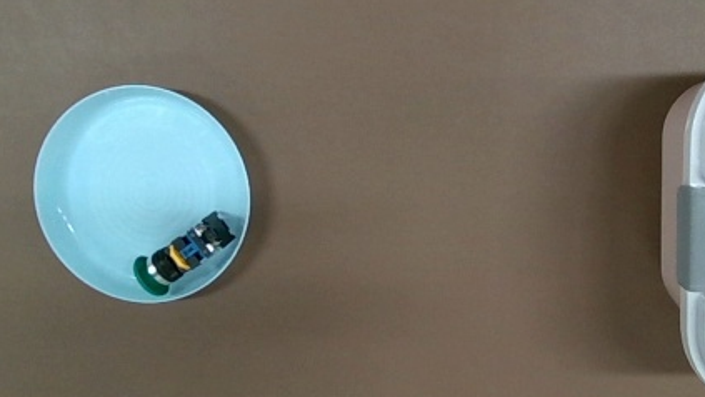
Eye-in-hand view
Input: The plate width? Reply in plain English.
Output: From the image, the width of the plate is estimated at 18.6 cm.
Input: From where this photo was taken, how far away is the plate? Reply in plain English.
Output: The plate has a depth from the camera of 55.4 cm.
